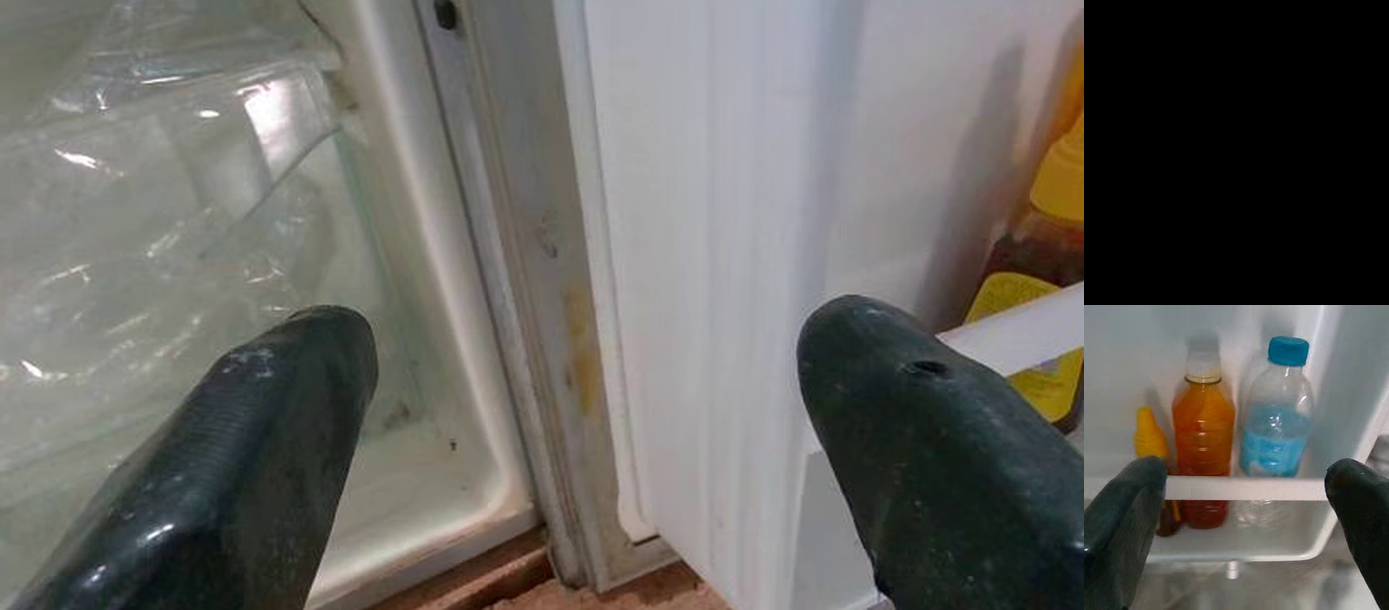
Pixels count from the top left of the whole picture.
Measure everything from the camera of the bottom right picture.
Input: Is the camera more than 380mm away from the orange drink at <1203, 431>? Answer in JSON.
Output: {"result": false}
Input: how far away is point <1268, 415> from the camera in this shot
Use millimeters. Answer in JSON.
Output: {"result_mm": 235}
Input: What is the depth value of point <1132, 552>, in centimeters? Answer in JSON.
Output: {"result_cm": 6.7}
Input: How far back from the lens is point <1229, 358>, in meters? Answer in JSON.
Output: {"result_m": 0.257}
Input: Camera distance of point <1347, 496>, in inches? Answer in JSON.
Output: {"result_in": 3.5}
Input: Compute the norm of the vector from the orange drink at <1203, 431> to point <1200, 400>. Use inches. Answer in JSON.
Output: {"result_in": 1.2}
